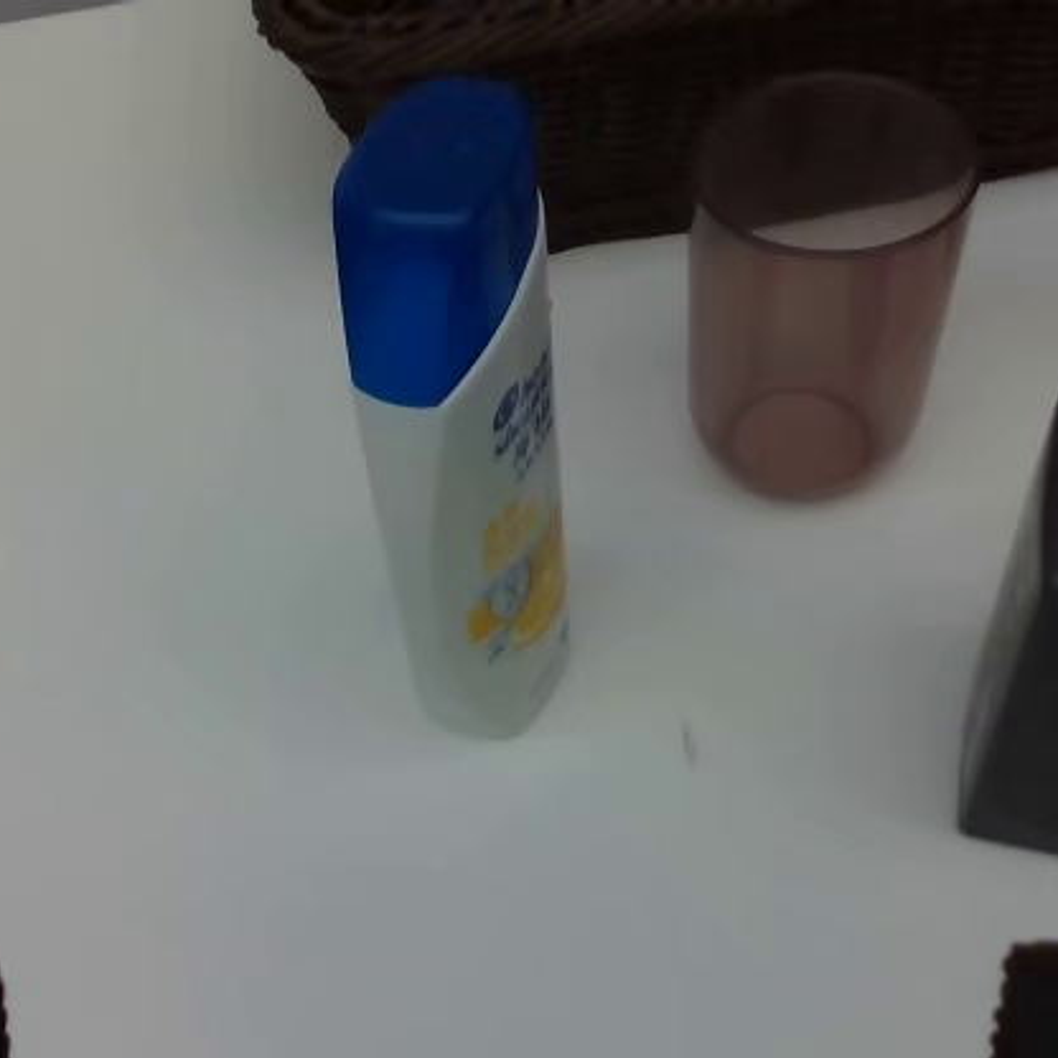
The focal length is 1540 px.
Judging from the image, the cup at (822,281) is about 117 millimetres long.
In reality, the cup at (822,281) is 66 millimetres wide.
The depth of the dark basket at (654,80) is 464 millimetres.
